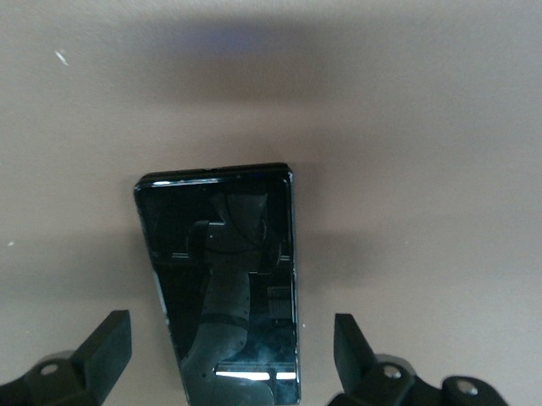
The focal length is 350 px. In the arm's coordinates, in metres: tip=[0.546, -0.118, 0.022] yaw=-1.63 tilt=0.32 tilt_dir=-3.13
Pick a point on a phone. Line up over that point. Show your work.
Phone: at (225, 274)
Going straight down, the gripper lands at: (236, 300)
Gap right in the image ≈ -0.004 m
Gap up in the image ≈ 0.016 m
Image right, in the arm's axes = (cos(yaw), sin(yaw)) = (cos(-1.63), sin(-1.63)) = (-0.059, -0.998)
Image up, in the arm's axes = (-sin(yaw), cos(yaw)) = (0.998, -0.059)
Move = gap right × image right + gap up × image up = -0.004 × (-0.059, -0.998) + 0.016 × (0.998, -0.059) = (0.016, 0.003) m
New position = tip + move = (0.546, -0.118) + (0.016, 0.003) = (0.562, -0.115) m
Length of the move = √(0.016² + 0.003²) = 0.016 m
Lined up already (within 0.02 m)? 0.016 < 0.02, so yes
